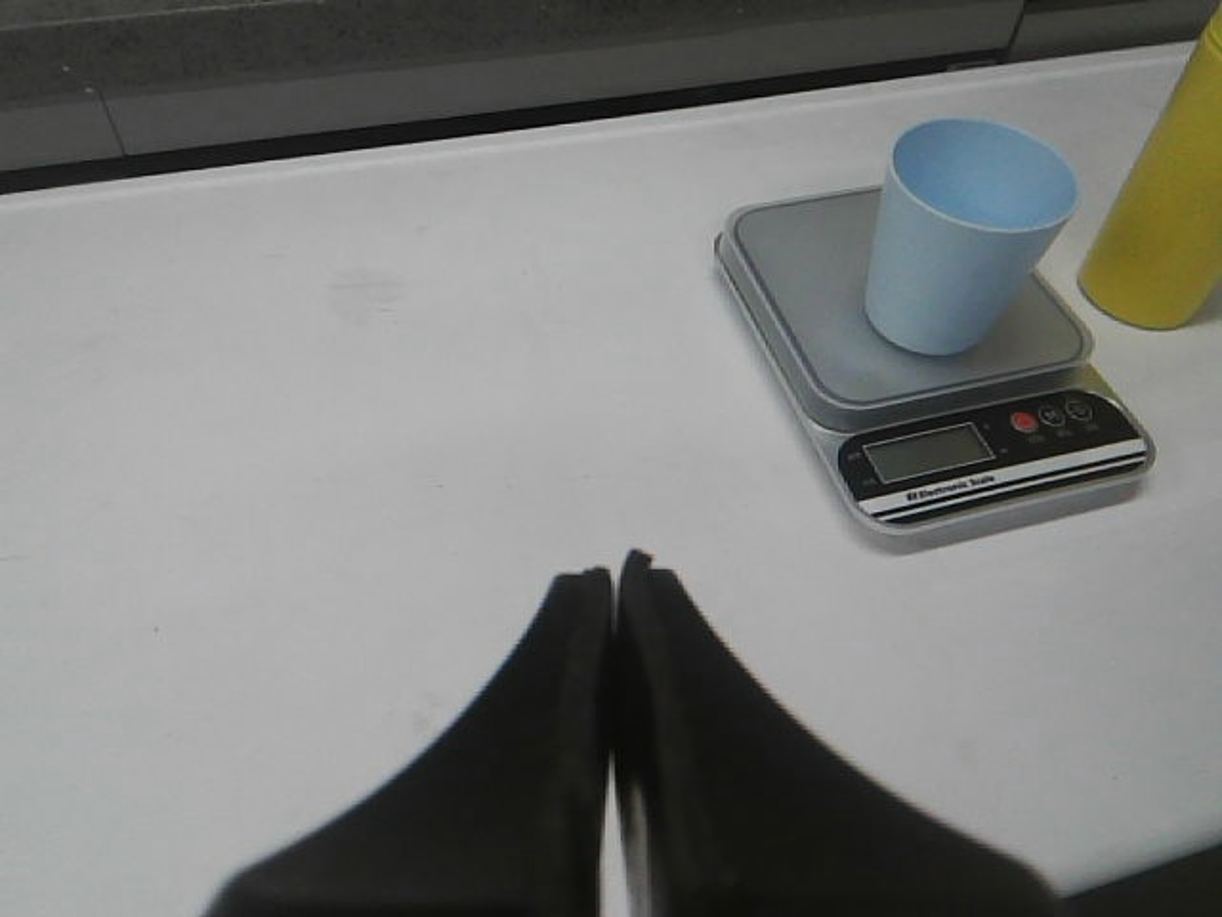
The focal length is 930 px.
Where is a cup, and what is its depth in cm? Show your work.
Position in the image: (978, 195)
Opposite edges: (885, 185), (1024, 280)
Size in pixels = √((1024 − 885)² + (280 − 185)²) = 168 px
Actual size ≈ 6.9 cm
Depth = focal length × actual size ÷ size in pixels = 930 × 6.9 ÷ 168 = 38.2 cm
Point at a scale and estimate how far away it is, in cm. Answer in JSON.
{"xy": [1007, 425], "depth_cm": 42.8}
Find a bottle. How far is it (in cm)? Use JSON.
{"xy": [1152, 268], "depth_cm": 47.8}
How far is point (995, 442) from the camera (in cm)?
42.1
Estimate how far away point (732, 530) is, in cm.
41.1
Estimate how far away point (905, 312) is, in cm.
41.4
